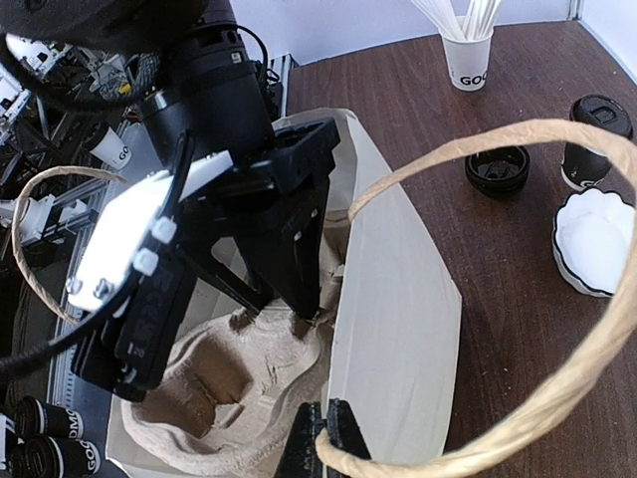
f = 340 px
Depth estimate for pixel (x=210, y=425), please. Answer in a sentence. The camera is separated from pixel (x=210, y=425) by 16.8cm.
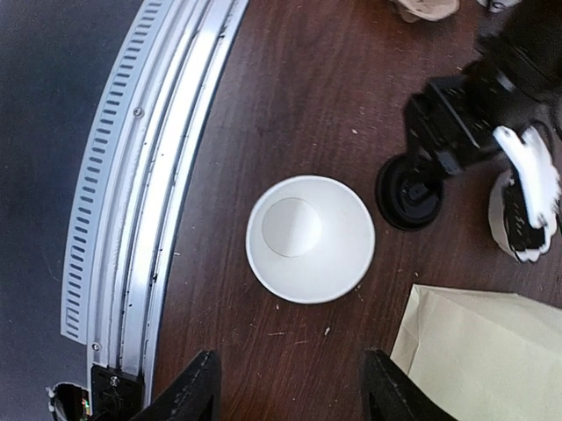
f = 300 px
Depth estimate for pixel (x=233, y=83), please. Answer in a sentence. The camera is separated from pixel (x=233, y=83) by 29.5cm.
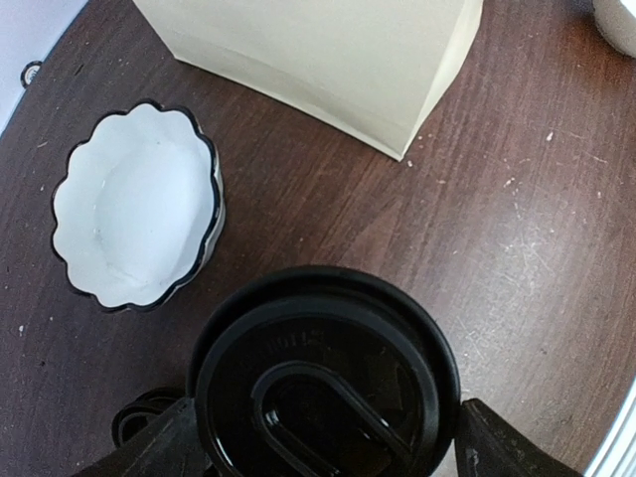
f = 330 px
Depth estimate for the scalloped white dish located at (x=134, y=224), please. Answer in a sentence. The camera is separated from the scalloped white dish located at (x=134, y=224) by 21.8cm.
